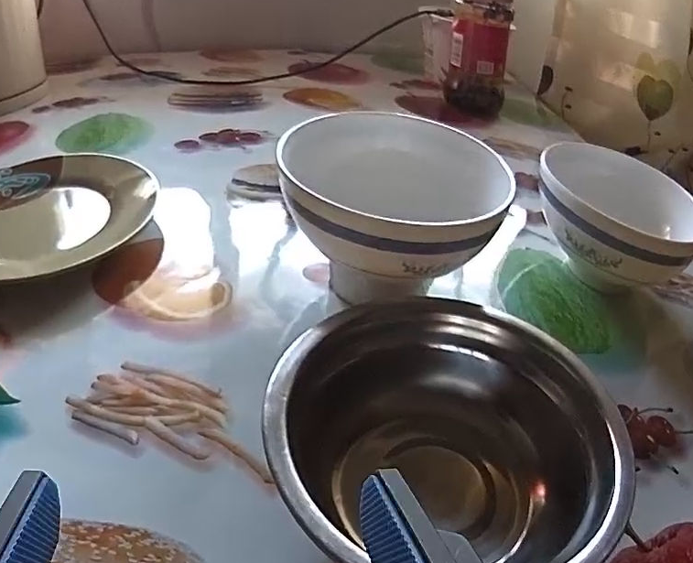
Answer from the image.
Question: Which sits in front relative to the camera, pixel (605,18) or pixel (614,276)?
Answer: In the comparison between pixel (605,18) and pixel (614,276), the closer to the camera is pixel (614,276).

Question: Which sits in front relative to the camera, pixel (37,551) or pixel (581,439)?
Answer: In the comparison between pixel (37,551) and pixel (581,439), the closer to the camera is pixel (37,551).

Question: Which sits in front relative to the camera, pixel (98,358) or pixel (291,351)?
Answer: In the comparison between pixel (98,358) and pixel (291,351), the closer to the camera is pixel (291,351).

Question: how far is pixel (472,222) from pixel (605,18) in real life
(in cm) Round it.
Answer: The straight-line distance between pixel (605,18) and pixel (472,222) is 54 centimetres.

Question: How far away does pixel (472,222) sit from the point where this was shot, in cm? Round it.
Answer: The estimated depth of pixel (472,222) from the camera is 22 centimetres.

